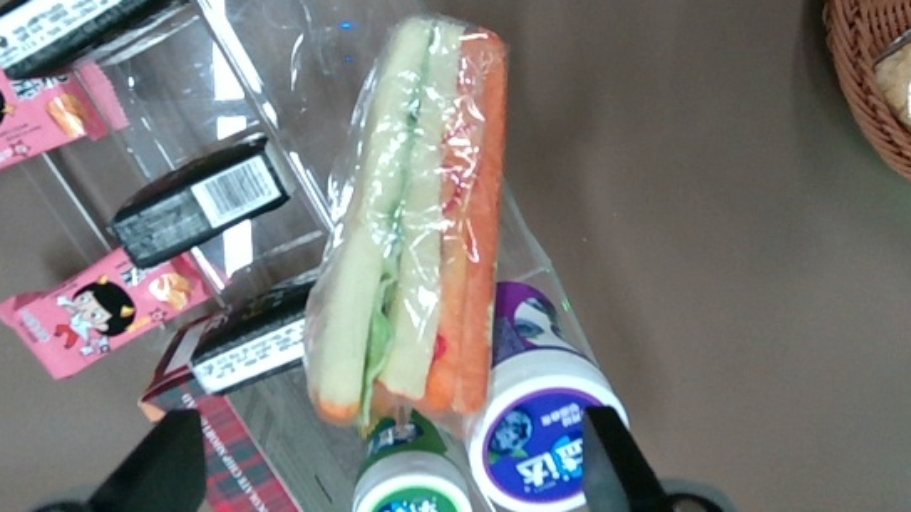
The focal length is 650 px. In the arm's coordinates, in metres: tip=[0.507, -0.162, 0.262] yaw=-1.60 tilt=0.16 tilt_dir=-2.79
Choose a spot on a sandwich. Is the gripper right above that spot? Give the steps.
Sandwich: pixel (407, 225)
Going straight down, the gripper lands at: (399, 372)
Error right in the picture ≈ 0.004 m
Error up in the picture ≈ 0.031 m
Picture right, in the arm's axes = (cos(yaw), sin(yaw)) = (cos(-1.60), sin(-1.60)) = (-0.029, -1.000)
Picture up, in the arm's axes = (-sin(yaw), cos(yaw)) = (1.000, -0.029)
Move = error right * picture right + error up * picture up = 0.004 * (-0.029, -1.000) + 0.031 * (1.000, -0.029) = (0.031, -0.005) m
New position = tip + move = (0.507, -0.162) + (0.031, -0.005) = (0.538, -0.167) m
Distance to move = sqrt(0.031^2 + (-0.005)^2) = 0.031 m
Lined up (within 0.02 m)? 0.031 >= 0.02, so no
